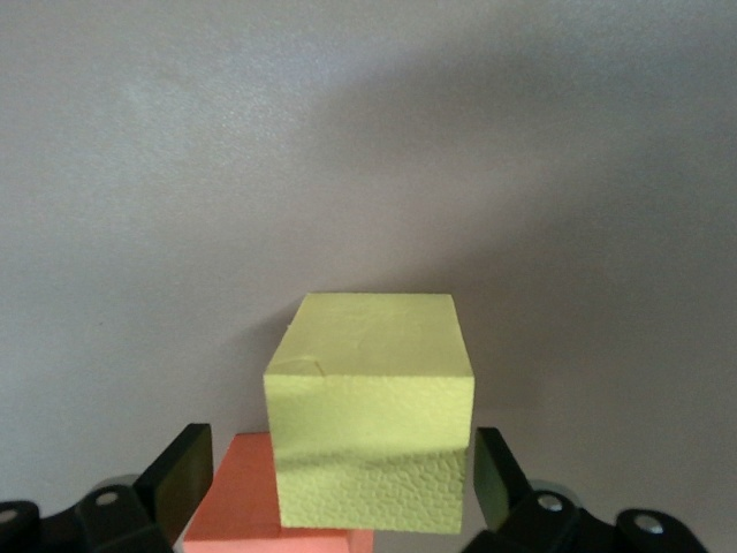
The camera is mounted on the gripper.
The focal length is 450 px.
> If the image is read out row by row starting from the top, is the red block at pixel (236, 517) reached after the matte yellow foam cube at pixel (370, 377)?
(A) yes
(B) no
(A)
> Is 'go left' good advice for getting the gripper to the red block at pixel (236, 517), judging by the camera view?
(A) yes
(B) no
(A)
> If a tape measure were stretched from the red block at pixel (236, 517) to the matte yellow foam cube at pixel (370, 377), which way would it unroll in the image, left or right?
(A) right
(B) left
(A)
